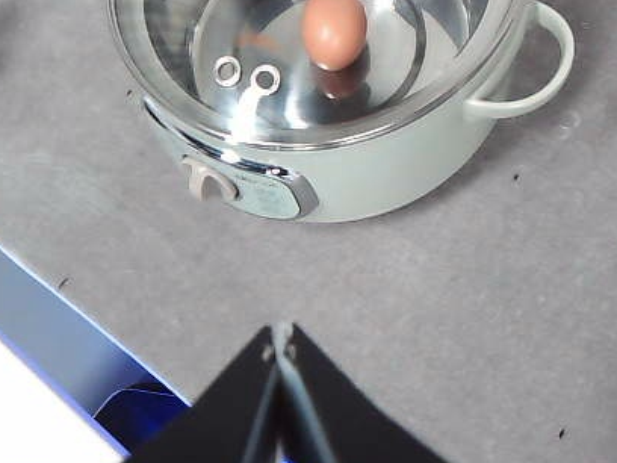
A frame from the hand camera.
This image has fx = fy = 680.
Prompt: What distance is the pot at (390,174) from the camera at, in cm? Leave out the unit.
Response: 39.3

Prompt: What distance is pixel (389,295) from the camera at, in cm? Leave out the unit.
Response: 45.9

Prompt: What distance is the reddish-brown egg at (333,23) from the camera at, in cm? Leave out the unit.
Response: 37.6

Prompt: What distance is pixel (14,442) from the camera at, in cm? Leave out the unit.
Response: 45.2

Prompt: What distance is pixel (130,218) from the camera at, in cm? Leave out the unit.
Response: 50.2

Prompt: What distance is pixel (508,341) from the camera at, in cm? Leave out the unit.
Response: 44.0

